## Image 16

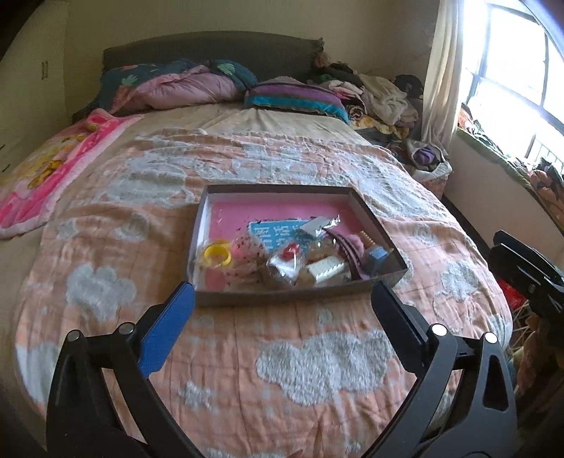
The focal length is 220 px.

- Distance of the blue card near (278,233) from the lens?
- About 14.1 inches
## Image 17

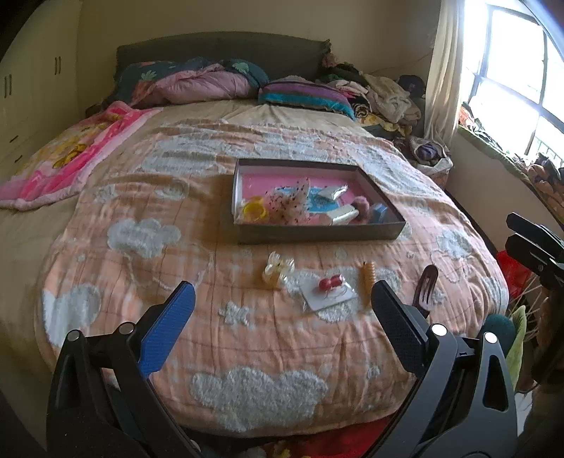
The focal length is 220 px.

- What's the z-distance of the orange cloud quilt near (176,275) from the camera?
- About 10.2 inches
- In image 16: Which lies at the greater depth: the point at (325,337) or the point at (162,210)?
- The point at (162,210)
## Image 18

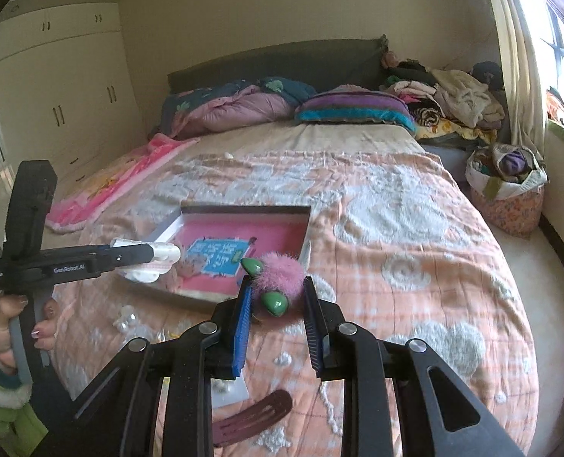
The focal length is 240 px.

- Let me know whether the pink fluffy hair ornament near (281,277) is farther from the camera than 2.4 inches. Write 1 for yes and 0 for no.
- 1
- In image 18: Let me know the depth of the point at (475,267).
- About 10.2 inches
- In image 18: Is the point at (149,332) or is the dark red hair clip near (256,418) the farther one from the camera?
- The point at (149,332)
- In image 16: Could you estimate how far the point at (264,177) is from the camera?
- About 19.7 inches
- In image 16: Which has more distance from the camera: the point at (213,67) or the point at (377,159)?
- The point at (213,67)
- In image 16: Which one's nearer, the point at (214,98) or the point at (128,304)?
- The point at (128,304)
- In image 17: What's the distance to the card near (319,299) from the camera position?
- About 10.4 inches
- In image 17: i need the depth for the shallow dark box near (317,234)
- About 12.9 inches
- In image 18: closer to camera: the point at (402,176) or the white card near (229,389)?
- The white card near (229,389)
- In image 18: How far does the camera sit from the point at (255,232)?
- About 17.3 inches
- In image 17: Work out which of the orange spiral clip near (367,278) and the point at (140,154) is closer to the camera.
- The orange spiral clip near (367,278)
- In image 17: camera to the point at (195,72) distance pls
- About 40.9 inches
